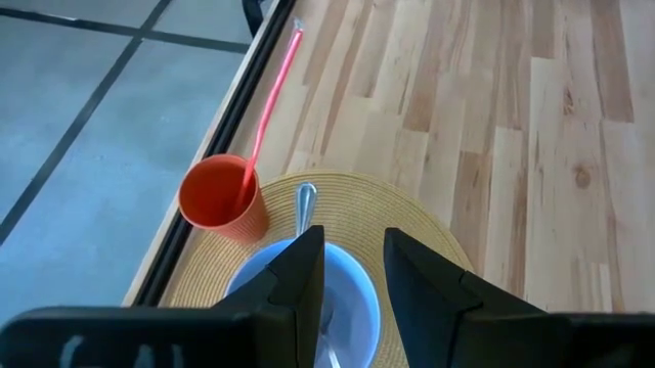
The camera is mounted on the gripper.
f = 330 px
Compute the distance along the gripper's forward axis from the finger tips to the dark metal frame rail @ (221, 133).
38.5cm

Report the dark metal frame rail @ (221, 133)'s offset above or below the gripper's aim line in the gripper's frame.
down by 3.5cm

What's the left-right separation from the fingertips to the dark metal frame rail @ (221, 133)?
left by 17.0cm

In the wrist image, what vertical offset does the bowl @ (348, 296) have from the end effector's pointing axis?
down by 17.9cm

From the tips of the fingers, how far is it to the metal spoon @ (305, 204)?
22.7cm

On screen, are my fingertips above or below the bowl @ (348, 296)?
above

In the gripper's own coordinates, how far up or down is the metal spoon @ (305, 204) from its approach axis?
down by 7.5cm

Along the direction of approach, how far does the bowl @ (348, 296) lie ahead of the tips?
20.1cm

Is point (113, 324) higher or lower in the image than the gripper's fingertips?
lower

